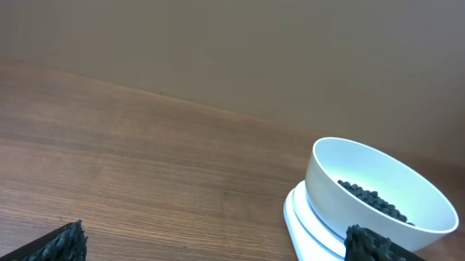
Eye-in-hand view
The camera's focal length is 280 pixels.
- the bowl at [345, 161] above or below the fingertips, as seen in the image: above
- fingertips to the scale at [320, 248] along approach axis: 154 mm
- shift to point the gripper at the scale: right: 109 mm and down: 171 mm
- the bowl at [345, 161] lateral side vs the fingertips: right
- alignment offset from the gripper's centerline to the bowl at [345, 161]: right: 176 mm and down: 130 mm
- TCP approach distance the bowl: 276 mm
